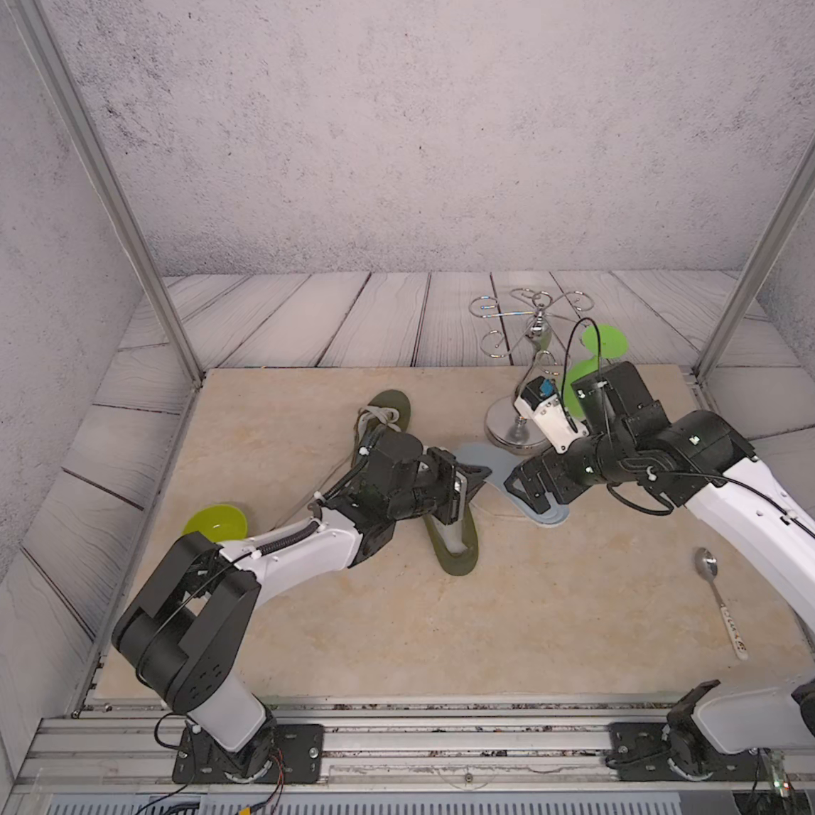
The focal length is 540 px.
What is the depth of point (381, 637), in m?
0.86
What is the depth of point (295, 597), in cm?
90.0
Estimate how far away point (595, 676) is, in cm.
81.9
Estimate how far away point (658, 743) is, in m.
0.75
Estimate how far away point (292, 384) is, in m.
1.23
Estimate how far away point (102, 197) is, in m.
0.92
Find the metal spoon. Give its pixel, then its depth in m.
(740, 649), 0.828 m
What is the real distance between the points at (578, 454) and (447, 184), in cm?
57.4
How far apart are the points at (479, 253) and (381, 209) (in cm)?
20.8
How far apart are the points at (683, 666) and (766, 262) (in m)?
0.75
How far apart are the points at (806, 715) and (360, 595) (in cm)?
61.9
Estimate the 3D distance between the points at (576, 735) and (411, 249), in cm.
86.2
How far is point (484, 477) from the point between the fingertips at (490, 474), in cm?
3.3
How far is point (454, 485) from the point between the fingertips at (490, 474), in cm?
10.0
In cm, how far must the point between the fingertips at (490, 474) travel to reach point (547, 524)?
14.2
